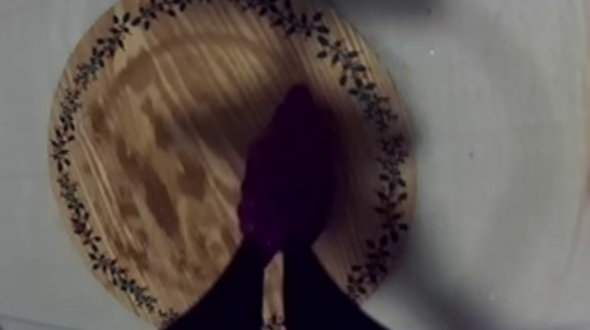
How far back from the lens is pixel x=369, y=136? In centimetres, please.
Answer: About 30.2 centimetres.
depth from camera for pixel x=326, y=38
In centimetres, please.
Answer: About 29.1 centimetres.
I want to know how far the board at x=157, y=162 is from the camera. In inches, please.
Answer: About 13.6 inches.
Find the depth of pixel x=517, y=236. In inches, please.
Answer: About 12.1 inches.
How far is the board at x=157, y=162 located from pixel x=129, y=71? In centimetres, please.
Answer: About 7.6 centimetres.
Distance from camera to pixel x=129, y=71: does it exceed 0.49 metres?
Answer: No.
